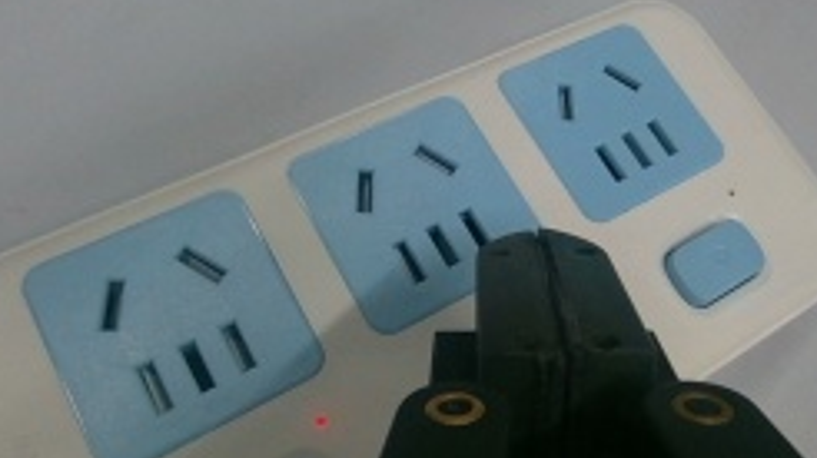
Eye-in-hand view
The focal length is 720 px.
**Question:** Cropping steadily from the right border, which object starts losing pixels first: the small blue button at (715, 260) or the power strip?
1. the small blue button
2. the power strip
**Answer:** 1

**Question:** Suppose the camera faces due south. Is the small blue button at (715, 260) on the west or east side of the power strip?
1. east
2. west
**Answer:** 2

